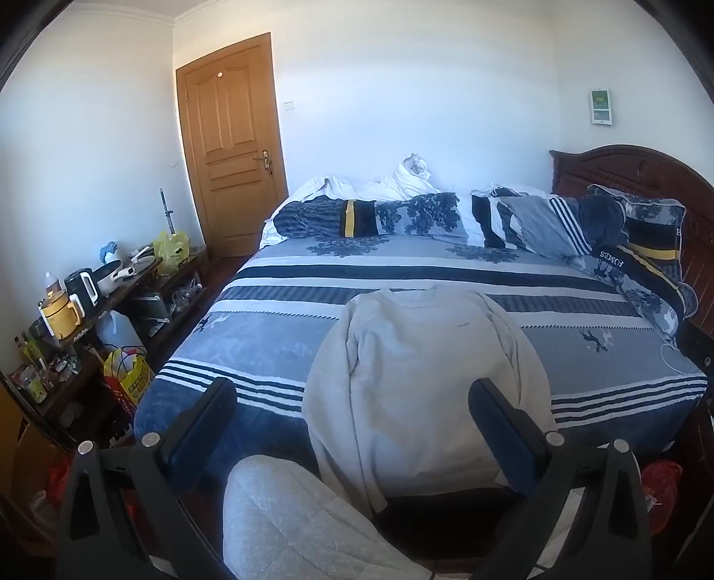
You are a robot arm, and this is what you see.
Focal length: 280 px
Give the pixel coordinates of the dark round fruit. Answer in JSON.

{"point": null}

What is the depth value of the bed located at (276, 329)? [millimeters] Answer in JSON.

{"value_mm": 722}

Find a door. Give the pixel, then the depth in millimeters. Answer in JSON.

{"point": [232, 147], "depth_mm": 1966}

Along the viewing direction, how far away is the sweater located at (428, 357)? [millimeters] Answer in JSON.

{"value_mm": 567}

